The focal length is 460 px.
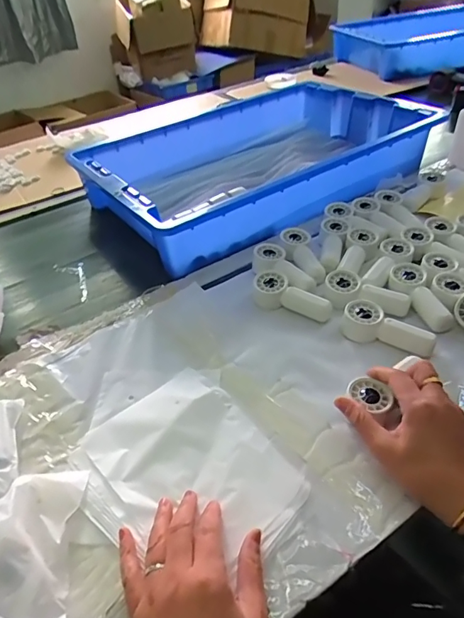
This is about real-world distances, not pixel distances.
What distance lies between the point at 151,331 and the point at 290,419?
0.737 feet

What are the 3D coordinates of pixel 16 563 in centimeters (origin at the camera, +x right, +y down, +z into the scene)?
(-17.0, 20.0, 36.1)

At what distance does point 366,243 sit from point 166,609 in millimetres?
540

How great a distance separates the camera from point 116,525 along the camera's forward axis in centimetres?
41.1

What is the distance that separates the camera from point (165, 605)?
1.058 ft

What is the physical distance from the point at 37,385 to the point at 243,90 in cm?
129.8

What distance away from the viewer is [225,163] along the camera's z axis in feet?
3.417

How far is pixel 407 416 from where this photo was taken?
1.361 feet

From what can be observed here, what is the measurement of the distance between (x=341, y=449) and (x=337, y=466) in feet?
0.066

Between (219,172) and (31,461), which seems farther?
(219,172)

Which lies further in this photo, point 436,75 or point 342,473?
point 436,75

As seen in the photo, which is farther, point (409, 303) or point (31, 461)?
point (409, 303)

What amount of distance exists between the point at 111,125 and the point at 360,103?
2.470ft

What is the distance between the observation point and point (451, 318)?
0.567 meters

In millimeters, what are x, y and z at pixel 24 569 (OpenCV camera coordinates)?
(-162, 204, 360)

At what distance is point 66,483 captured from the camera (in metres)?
0.439

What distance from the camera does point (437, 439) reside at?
402 mm

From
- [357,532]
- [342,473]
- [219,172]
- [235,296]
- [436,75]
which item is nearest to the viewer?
[357,532]

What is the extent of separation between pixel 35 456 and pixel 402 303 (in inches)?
18.42

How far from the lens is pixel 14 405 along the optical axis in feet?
1.676

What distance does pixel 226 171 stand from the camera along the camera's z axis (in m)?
1.019

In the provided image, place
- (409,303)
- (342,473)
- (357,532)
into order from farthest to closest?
(409,303) → (342,473) → (357,532)

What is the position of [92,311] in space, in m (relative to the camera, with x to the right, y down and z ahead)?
(-0.205, 0.004, 0.673)
